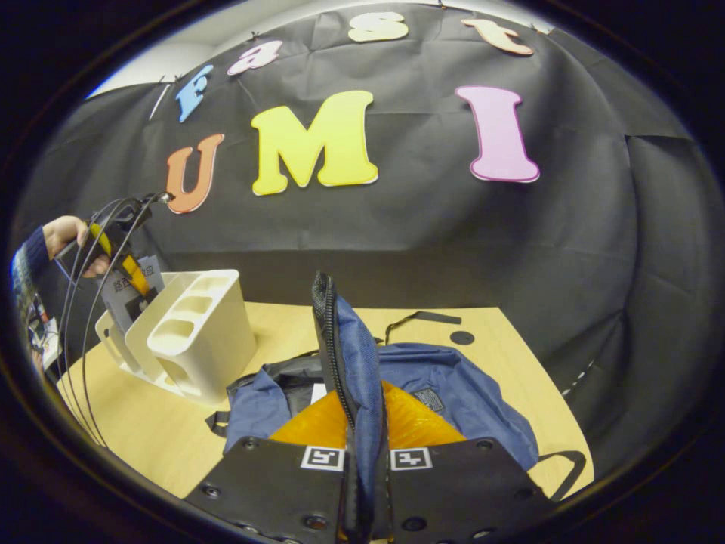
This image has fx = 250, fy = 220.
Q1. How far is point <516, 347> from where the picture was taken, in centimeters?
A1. 42.3 centimeters

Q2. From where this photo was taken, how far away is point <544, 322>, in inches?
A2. 20.3 inches

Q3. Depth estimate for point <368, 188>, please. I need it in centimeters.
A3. 54.2 centimeters

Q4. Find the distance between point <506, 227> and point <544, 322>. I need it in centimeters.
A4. 30.7 centimeters

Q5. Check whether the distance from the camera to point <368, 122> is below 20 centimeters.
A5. No

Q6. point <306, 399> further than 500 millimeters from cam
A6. No

